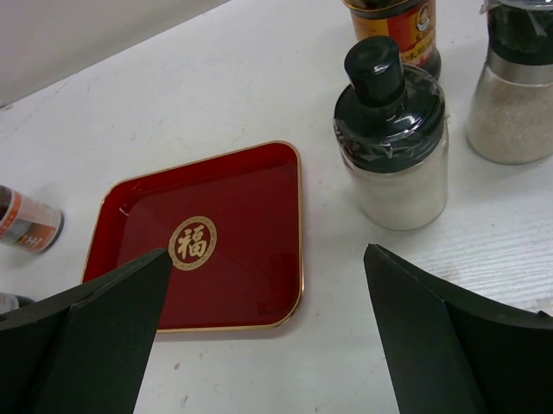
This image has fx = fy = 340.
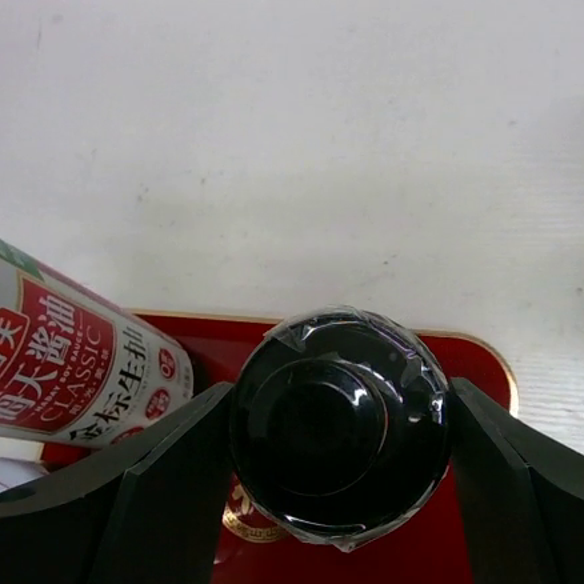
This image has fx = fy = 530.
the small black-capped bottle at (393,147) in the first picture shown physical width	2in
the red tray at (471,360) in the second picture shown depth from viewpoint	10in
